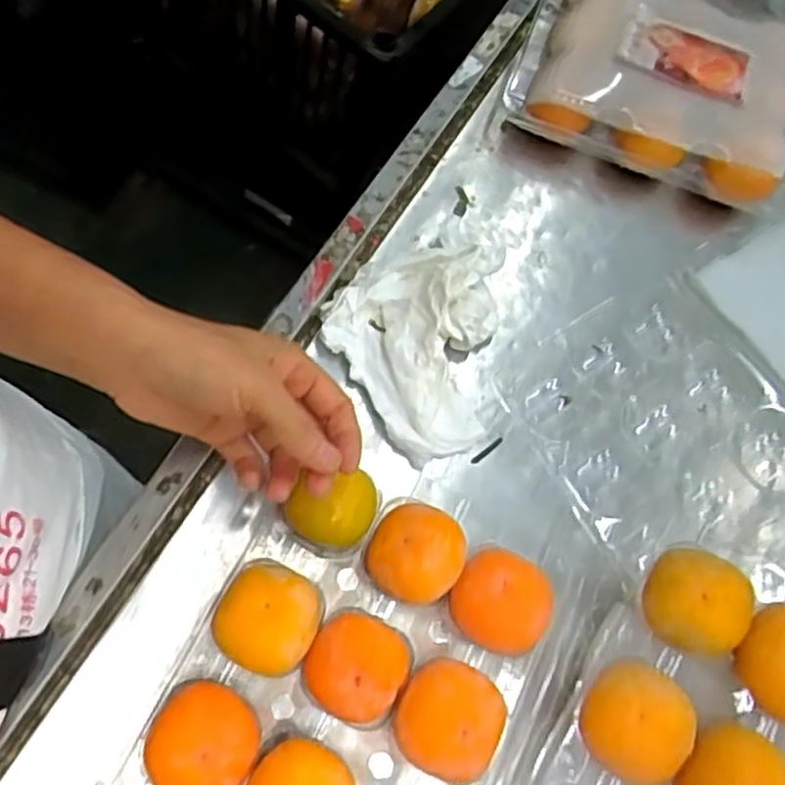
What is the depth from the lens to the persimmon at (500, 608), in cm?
41.1
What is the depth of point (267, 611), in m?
0.376
